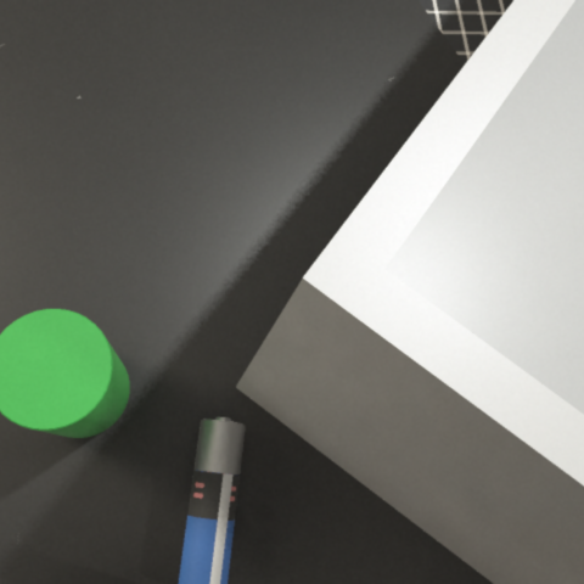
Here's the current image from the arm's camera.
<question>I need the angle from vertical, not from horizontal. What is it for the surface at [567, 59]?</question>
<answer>90°</answer>
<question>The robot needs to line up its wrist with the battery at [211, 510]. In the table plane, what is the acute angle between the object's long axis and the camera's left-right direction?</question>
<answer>85°</answer>
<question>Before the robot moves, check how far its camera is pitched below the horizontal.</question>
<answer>71°</answer>
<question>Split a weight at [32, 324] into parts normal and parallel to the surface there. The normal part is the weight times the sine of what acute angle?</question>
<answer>90°</answer>
